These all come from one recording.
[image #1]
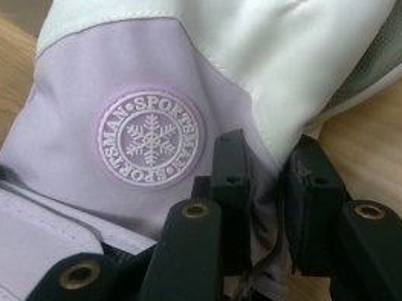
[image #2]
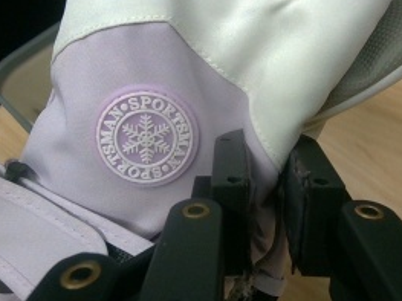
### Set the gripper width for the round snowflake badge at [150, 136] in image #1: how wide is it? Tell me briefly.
That'd be about 1.1 inches.

